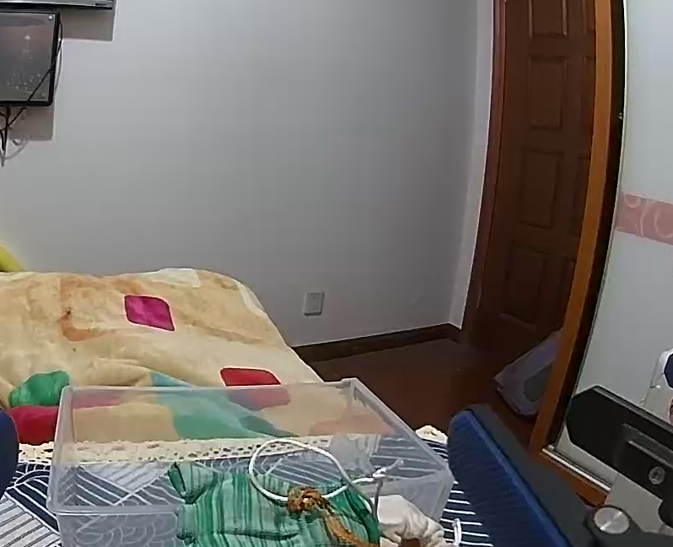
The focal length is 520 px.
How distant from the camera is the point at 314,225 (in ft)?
6.571

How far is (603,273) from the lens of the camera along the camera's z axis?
1.331 meters

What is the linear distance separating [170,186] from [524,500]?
1673mm

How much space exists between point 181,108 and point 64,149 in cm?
40.7

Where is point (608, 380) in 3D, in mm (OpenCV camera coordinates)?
(789, 298, 1317)

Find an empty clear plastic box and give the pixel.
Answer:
(226,443)

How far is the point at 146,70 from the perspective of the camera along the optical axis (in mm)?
1472

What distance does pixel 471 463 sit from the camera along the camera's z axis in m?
0.113

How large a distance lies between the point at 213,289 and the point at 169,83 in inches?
35.06

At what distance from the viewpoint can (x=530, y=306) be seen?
87.05 inches

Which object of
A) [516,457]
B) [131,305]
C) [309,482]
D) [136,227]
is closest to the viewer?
[516,457]

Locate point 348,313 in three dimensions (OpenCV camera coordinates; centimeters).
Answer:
(5.4, 17.0, 222.7)

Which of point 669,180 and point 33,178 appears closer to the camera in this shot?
point 669,180

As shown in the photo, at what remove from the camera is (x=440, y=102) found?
2.244 metres

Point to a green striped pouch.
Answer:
(251, 532)

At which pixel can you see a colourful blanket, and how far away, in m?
[99,325], 0.756 m

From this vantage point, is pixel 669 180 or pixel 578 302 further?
pixel 578 302

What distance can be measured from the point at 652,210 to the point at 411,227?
4.042 ft

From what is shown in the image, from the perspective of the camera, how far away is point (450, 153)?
7.713 feet

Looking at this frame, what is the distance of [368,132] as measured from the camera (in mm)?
2043
